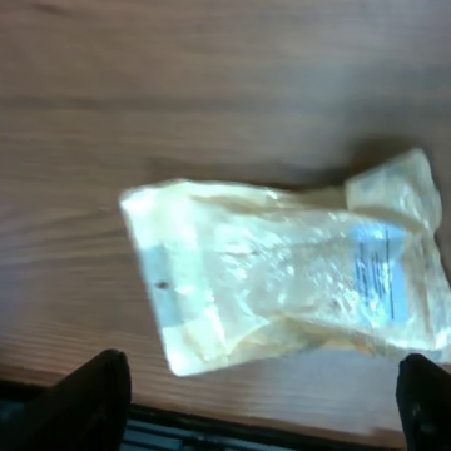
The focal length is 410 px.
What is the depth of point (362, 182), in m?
0.267
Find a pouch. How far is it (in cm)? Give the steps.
Pixel: (296, 295)
Edge pixels: (149, 293), (439, 255)
Size in the image = √((439 - 149)² + (293 - 255)²) = 292 px
Actual size ≈ 21.8 cm
Distance = focal length · actual size / size in the image = 410 · 21.8 / 292 = 30.6 cm
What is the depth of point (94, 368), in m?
0.080
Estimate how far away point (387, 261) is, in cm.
25.9
